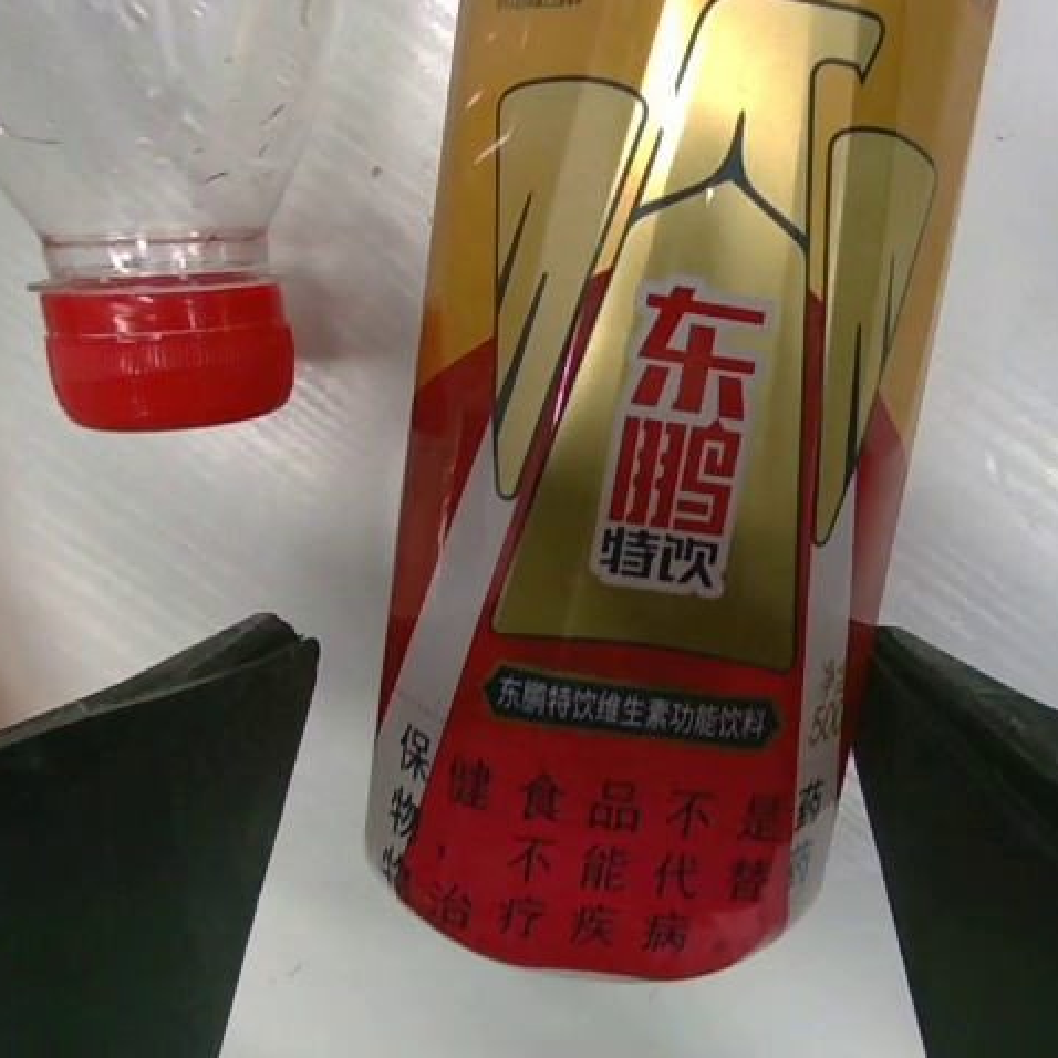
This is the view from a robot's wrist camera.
**With y measured upward from the image's bottom edge, which of the red cap seen at (x=169, y=355) or the bottle seen at (x=702, y=160) comes first when sorting by y ascending?**
the red cap

**Would a gripper moving from the red cap seen at (x=169, y=355) to the bottle seen at (x=702, y=160) need to go leftward in the frame?**
no

**To get the bottle seen at (x=702, y=160) sliding away from the red cap seen at (x=169, y=355), which side of it do I hit, left or right, camera view?**
left

**Reading the picture as a north-up map, is the red cap seen at (x=169, y=355) further south than the bottle seen at (x=702, y=160)?**
yes

